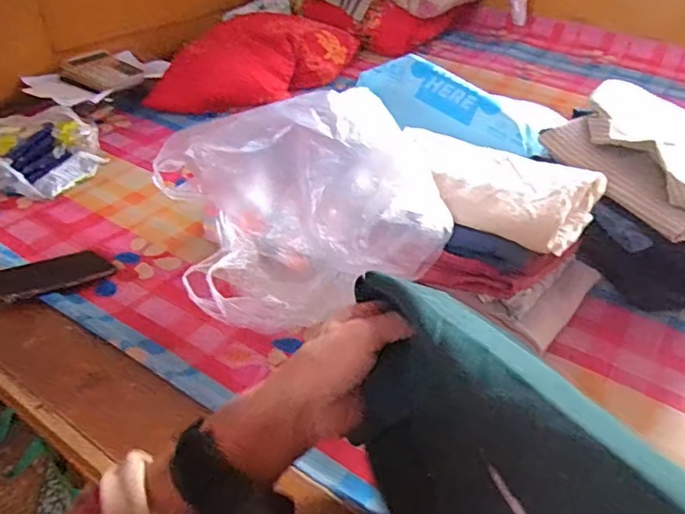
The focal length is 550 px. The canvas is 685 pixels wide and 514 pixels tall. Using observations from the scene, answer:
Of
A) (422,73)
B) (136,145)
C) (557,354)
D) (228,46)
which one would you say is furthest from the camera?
(228,46)

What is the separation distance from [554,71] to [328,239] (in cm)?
129.7

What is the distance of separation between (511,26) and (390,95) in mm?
1085

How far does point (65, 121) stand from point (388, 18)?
1.059 metres

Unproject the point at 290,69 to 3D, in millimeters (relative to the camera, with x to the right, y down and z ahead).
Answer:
(-139, -504, 1473)

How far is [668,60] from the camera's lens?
69.20 inches

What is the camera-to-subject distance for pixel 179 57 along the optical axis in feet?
4.476

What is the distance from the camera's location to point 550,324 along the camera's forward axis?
2.549 feet

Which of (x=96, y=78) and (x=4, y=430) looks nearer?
(x=4, y=430)

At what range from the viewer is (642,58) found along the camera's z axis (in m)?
1.797

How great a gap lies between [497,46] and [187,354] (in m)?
1.625

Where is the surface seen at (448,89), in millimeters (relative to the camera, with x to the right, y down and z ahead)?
(206, -328, 1071)

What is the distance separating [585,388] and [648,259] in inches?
9.68

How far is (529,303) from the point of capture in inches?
29.56

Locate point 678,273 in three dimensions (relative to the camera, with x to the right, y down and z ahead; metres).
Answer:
(0.493, 0.024, 0.805)

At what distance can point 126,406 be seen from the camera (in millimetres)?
646

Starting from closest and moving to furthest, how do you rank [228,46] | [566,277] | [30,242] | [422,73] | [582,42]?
[566,277], [30,242], [422,73], [228,46], [582,42]

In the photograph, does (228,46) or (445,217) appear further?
(228,46)

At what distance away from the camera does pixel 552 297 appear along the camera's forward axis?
0.812 meters

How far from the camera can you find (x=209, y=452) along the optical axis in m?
0.367

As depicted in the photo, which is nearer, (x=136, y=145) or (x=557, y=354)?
(x=557, y=354)

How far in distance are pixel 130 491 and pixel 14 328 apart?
0.491 meters

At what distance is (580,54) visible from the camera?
1883 mm
